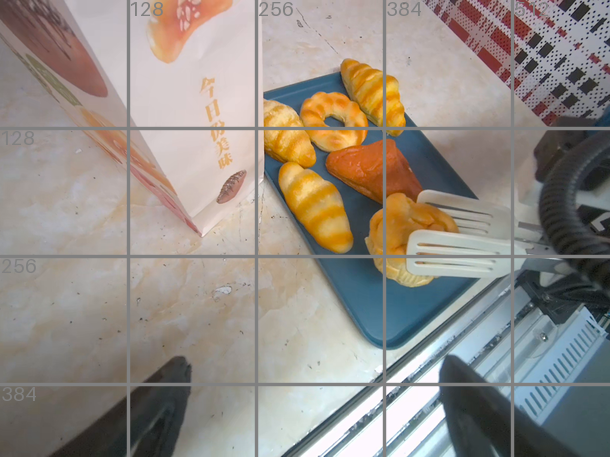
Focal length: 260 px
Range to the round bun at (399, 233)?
23.6 cm
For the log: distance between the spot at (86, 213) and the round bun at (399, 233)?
33.9 cm
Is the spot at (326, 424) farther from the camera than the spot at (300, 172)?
nope
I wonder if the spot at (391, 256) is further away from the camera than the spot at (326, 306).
nope
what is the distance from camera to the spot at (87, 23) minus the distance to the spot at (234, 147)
-13.9 cm
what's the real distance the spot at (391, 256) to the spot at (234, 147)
17.9 cm
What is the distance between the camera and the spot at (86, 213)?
29.8 cm
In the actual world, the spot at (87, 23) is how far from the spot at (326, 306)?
27.5 cm
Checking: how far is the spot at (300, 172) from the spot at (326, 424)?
25.8 cm
